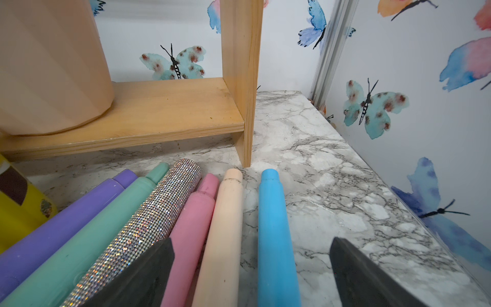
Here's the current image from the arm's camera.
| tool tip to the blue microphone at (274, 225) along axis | 0.060 meters |
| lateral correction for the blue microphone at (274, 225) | Right |
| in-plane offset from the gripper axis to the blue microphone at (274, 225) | Right by 0.026 meters; down by 0.048 meters |
